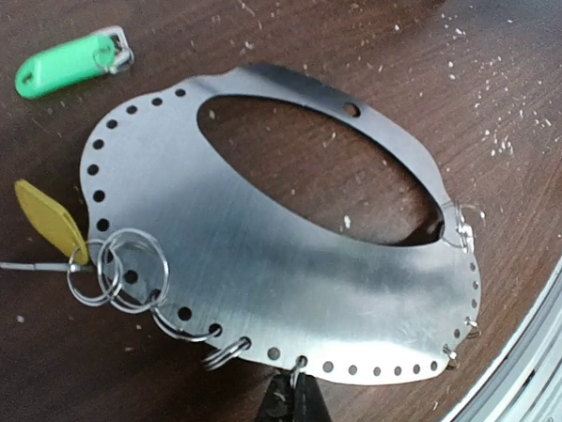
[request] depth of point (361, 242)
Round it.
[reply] The camera is 13 cm from point (361, 242).
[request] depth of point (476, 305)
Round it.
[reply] The camera is 14 cm from point (476, 305).
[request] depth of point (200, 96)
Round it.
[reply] The camera is 12 cm from point (200, 96).
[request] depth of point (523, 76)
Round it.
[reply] The camera is 19 cm from point (523, 76).
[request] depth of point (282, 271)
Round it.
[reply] The camera is 12 cm from point (282, 271).
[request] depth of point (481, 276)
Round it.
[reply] The camera is 15 cm from point (481, 276).
